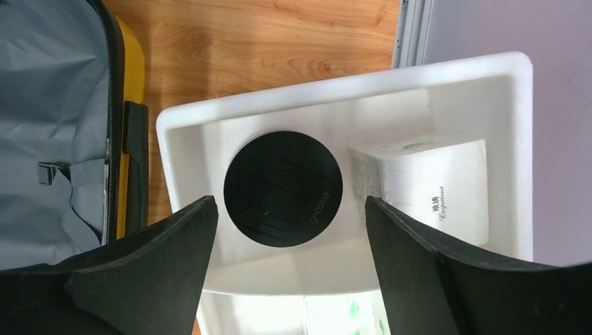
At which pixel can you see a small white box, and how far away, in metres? column 426, row 188, 0.15 metres
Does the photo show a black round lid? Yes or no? Yes.
